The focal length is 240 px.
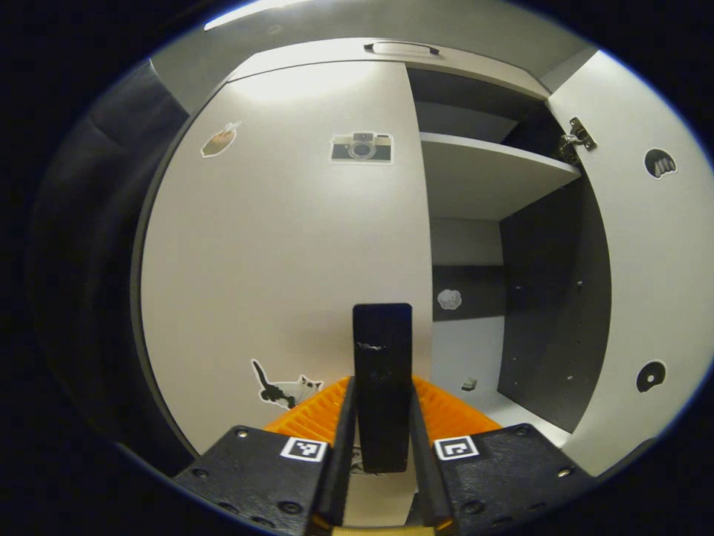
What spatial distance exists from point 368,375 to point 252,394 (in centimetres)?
9.5

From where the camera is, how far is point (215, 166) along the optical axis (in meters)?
0.161

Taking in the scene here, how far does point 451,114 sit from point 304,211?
1.185 ft

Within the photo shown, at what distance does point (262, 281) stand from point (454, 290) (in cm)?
40.2

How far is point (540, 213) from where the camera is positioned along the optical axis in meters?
0.302

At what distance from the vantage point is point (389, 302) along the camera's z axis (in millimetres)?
138

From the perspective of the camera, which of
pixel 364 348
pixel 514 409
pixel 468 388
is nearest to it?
pixel 364 348

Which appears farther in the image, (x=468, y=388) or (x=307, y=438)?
(x=468, y=388)

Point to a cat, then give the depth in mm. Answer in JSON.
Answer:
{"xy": [283, 387], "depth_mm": 136}

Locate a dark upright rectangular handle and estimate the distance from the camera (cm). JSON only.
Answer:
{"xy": [382, 372], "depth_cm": 11.0}

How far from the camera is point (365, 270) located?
0.141 meters

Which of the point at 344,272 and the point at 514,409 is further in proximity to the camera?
the point at 514,409

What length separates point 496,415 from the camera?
1.008 feet

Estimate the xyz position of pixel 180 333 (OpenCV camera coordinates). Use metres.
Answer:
(-0.144, 0.057, 0.145)

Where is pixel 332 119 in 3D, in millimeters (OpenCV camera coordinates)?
(-23, -137, 159)

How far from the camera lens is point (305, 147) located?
0.512 feet

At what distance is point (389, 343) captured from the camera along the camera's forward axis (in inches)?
4.38

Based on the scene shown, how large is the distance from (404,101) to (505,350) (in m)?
0.534

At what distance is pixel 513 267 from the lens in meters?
0.403
